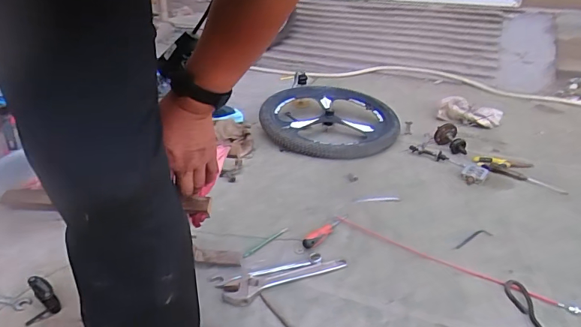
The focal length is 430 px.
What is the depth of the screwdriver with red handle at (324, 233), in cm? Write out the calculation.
Edge pixels: (302, 246), (341, 219)
True size ≈ 11.7 cm
Size in the image = sqrt((341 - 302)^2 + (246 - 219)^2) = 47 px
Distance from the camera = focal length * true size / size in the image = 430 * 11.7 / 47 = 107.0 cm
